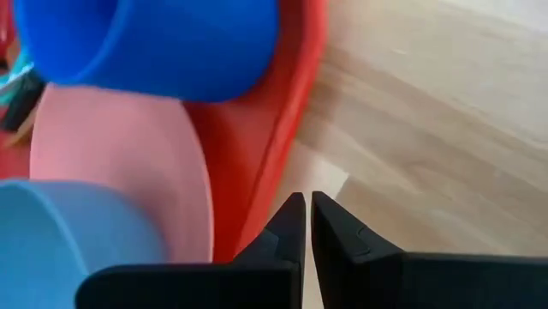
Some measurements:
What is the depth value of the point at x=284, y=98? Report lengths in m. Digits only.
0.153
depth check: the point at x=157, y=150 vs the point at x=280, y=231, which is farther
point at x=157, y=150
Need depth of the point at x=120, y=255 from the camera. Report lengths in m. Digits only.
0.143
Does the point at x=288, y=127 lie beyond 0.08m of the camera?
yes
I want to know how far the point at x=288, y=127 is from the point at x=120, y=255. Report lengths in m. Digits only.
0.110
distance from camera to the point at x=407, y=13? Report lengths in m. Digits only.
0.126
